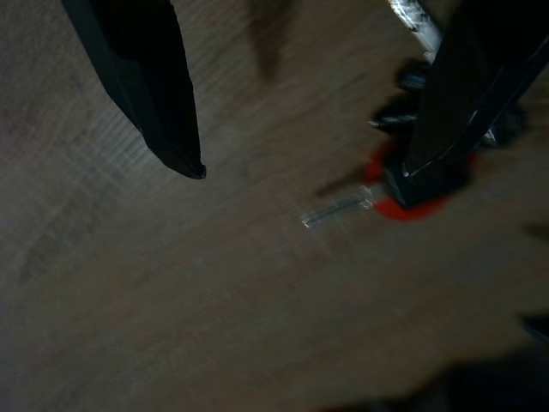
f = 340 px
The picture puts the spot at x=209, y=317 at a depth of 23.1 centimetres.
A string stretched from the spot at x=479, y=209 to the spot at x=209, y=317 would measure 17.8 centimetres.
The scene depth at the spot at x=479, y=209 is 17.7 centimetres.
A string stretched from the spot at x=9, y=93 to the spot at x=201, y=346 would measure 19.3 centimetres.
